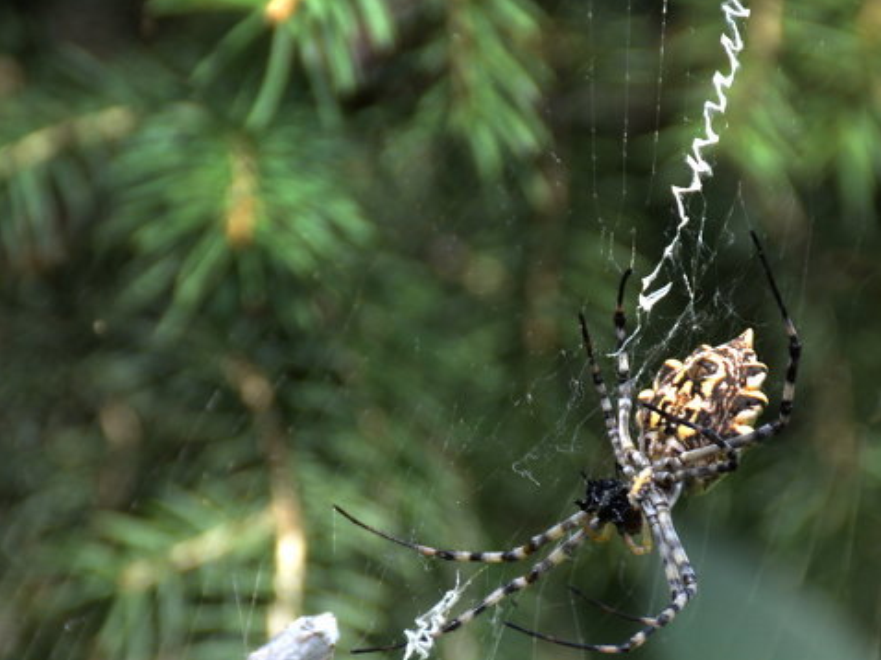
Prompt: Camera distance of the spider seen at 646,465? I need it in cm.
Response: ~20.7 cm

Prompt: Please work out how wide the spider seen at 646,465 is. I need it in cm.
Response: ~2.5 cm

